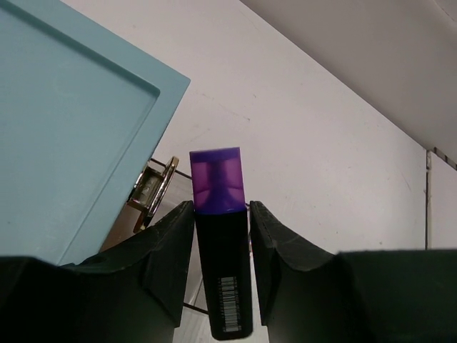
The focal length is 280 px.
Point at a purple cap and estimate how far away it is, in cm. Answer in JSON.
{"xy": [216, 168], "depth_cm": 13.7}
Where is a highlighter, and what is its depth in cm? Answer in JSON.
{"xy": [221, 212], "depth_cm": 13.6}
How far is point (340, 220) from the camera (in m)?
0.334
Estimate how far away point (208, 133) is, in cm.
29.2
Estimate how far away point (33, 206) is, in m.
0.080
